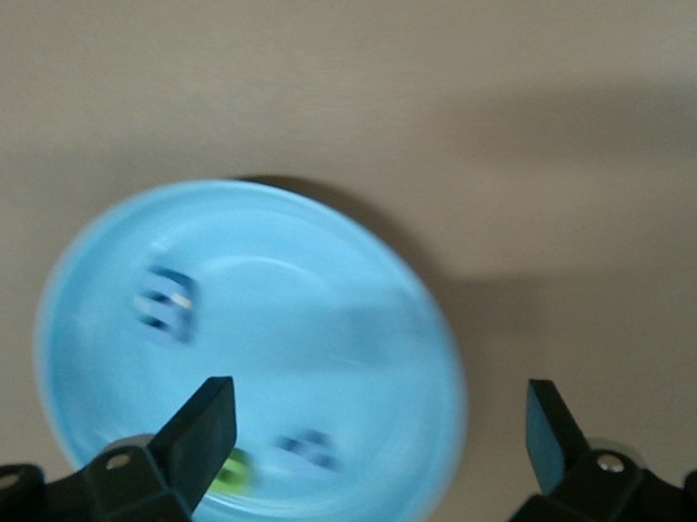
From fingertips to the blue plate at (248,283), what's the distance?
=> 10.5 cm
